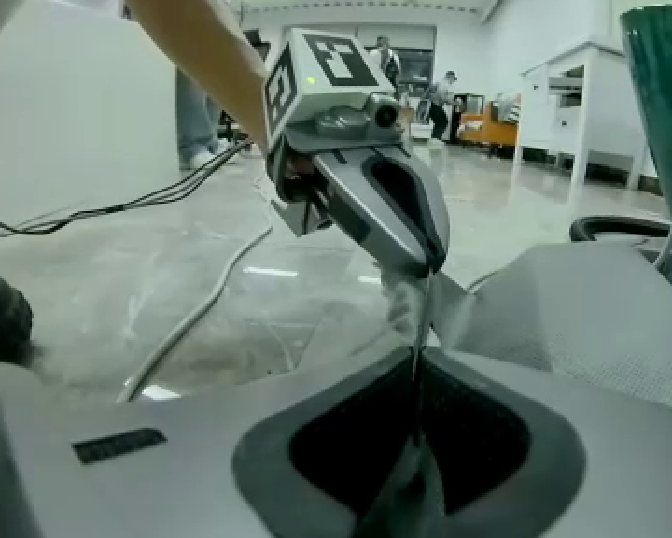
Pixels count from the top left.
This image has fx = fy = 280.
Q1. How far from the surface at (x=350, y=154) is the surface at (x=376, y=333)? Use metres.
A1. 0.157

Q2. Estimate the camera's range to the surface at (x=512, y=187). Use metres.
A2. 0.876

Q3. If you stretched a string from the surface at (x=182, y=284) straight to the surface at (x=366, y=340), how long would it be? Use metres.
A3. 0.237

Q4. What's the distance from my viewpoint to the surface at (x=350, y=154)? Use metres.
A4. 0.190

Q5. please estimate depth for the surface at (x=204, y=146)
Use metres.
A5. 1.300

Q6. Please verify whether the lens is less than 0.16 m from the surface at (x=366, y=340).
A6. no

